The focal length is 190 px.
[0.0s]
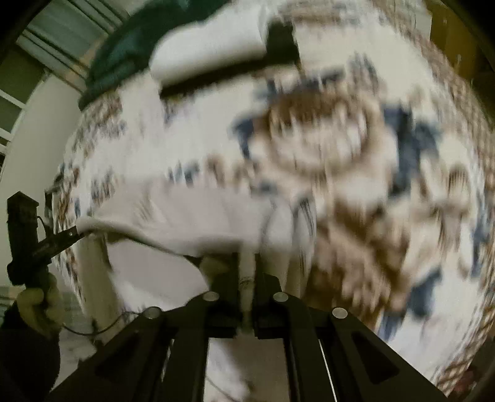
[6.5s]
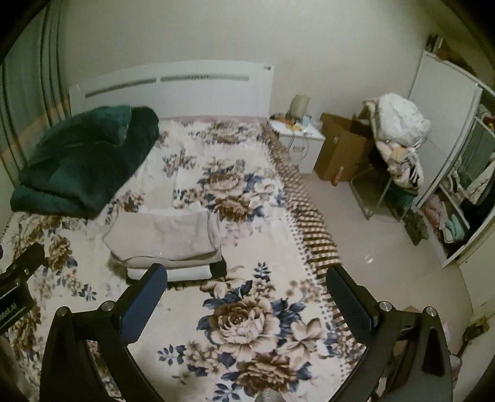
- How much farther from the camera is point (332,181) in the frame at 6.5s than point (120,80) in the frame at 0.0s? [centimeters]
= 98.3
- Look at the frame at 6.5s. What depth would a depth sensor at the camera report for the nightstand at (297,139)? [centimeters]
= 127.8
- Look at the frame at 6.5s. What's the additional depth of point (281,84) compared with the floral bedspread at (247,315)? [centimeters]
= 77.8
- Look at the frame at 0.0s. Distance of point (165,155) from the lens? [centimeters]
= 33.1
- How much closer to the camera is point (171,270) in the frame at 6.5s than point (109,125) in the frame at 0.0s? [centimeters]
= 9.8
